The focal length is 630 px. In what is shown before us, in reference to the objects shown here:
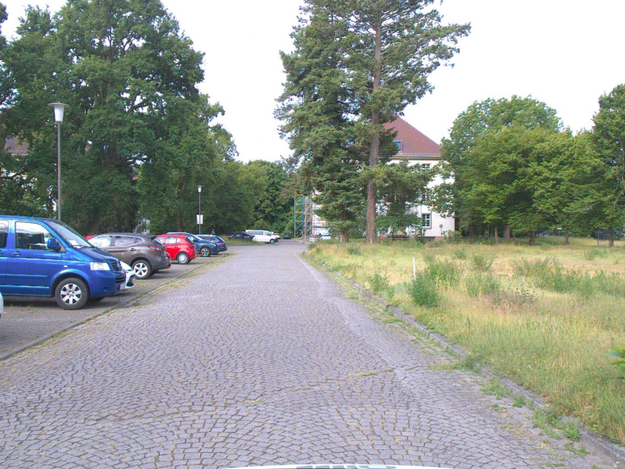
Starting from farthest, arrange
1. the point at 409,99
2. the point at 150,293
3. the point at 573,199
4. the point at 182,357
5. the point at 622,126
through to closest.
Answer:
the point at 409,99
the point at 573,199
the point at 622,126
the point at 150,293
the point at 182,357

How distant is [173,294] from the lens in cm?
1723

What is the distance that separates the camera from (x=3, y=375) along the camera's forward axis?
7.43 m

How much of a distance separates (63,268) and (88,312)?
1060 millimetres

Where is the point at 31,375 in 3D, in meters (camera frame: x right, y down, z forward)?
(-3.18, 1.53, 7.16)

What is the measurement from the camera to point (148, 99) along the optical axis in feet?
195

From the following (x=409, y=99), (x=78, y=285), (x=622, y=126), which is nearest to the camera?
(x=78, y=285)

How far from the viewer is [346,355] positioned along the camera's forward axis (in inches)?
320

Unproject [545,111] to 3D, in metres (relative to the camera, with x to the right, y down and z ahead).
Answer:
(28.12, -14.15, 76.03)

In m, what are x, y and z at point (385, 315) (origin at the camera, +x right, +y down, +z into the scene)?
(1.47, 1.56, 12.66)

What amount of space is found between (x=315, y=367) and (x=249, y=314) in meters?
4.90

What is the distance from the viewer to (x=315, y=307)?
531 inches

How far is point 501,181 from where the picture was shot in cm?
6103

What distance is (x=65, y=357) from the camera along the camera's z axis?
8.27m

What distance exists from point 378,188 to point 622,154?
60.0 ft

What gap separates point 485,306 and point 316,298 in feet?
17.4

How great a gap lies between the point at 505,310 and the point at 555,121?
224 feet

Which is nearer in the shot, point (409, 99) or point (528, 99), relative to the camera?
point (409, 99)

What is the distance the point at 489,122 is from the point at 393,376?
234 feet

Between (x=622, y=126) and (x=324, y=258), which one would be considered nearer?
(x=324, y=258)

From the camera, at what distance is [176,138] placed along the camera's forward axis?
205 ft

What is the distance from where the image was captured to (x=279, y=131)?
6044cm

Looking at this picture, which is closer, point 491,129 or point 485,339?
point 485,339
